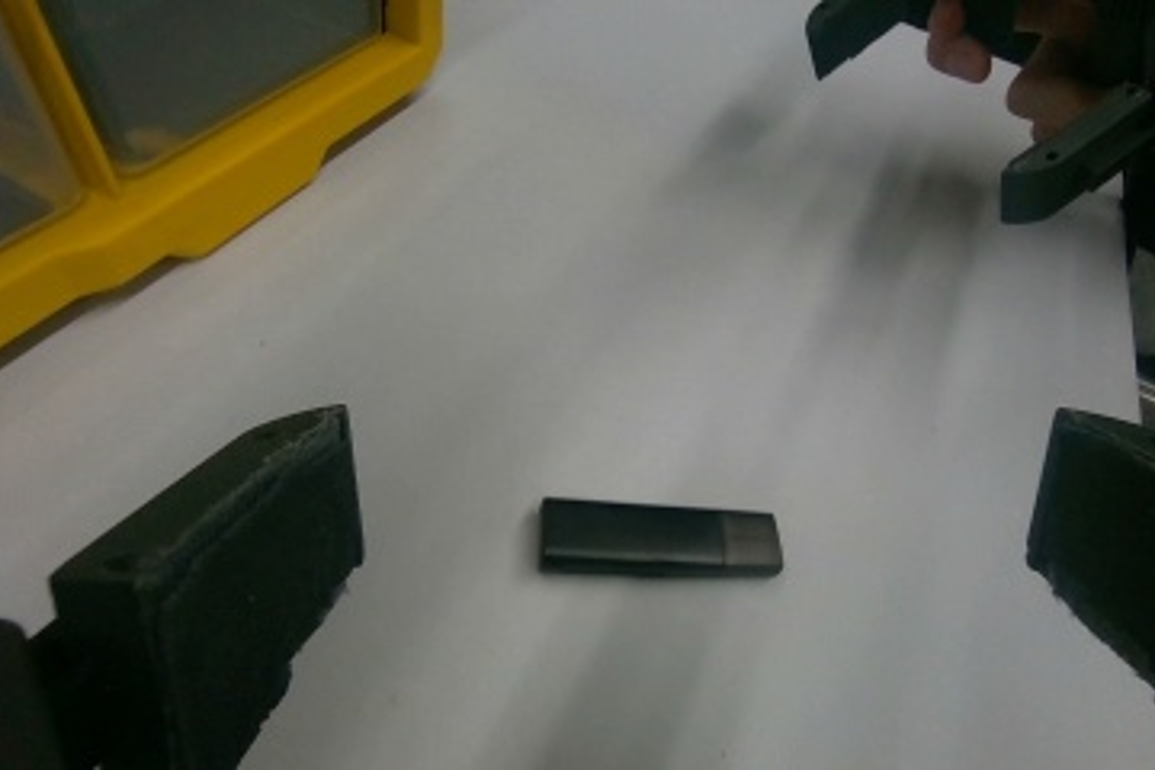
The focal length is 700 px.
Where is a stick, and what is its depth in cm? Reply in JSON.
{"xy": [662, 537], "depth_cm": 16.8}
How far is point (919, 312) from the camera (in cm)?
25.6
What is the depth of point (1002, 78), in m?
0.397
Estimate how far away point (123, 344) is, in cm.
18.4
